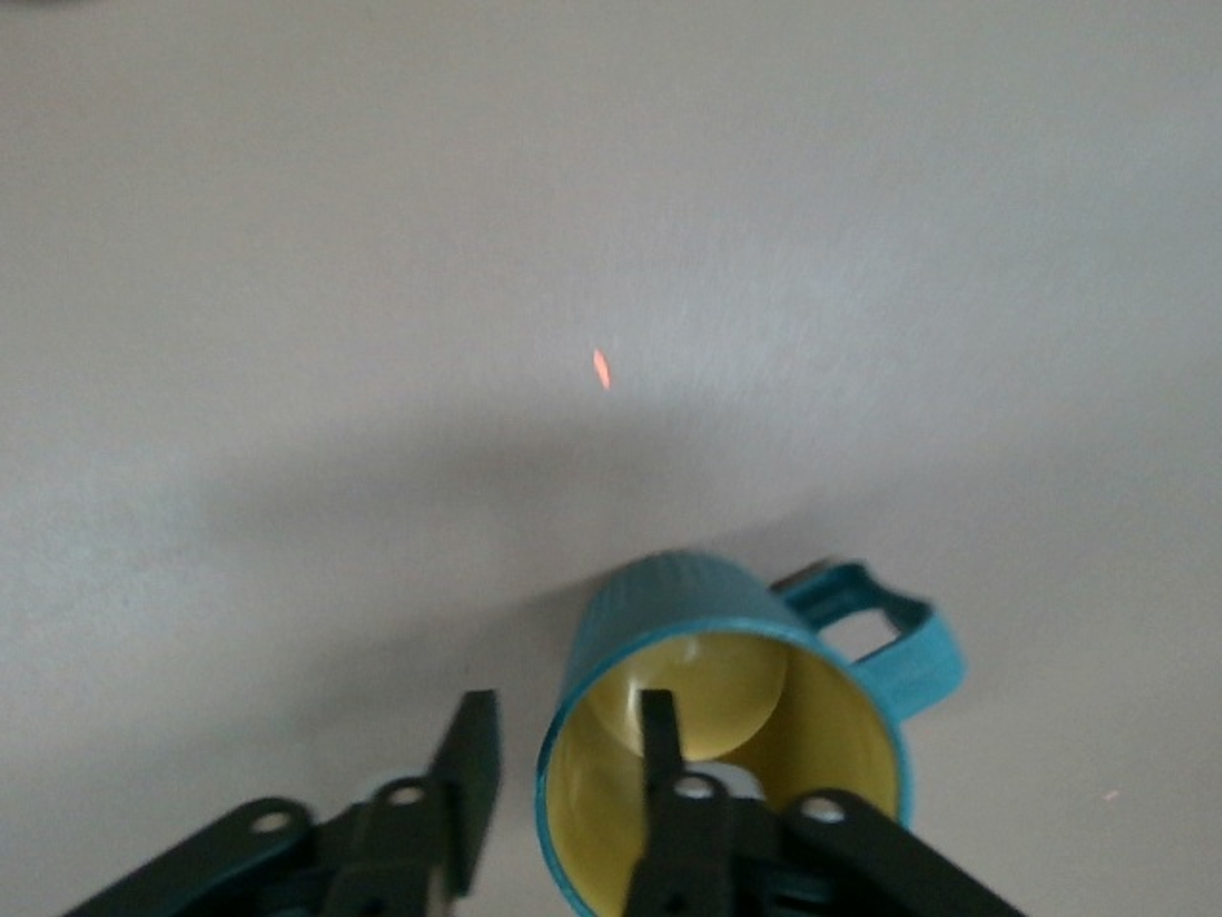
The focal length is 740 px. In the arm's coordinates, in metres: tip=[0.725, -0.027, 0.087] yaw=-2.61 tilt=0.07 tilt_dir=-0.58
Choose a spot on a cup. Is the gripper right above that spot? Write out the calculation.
Cup: at (650, 612)
Spot straight below the gripper: (567, 730)
Gap right in the image ~ 0.019 m
Gap up in the image ~ 0.022 m
Image right, in the arm's axes = (cos(yaw), sin(yaw)) = (cos(-2.61), sin(-2.61)) = (-0.862, -0.507)
Image up, in the arm's axes = (-sin(yaw), cos(yaw)) = (0.507, -0.862)
Move = gap right * image right + gap up * image up = 0.019 * (-0.862, -0.507) + 0.022 * (0.507, -0.862) = (-0.005, -0.029) m
Target = tip + move = (0.725, -0.027) + (-0.005, -0.029) = (0.720, -0.056) m
Length of the move = sqrt((-0.005)**2 + (-0.029)**2) = 0.029 m
Lined up (within 0.02 m)? 0.029 >= 0.02, so no
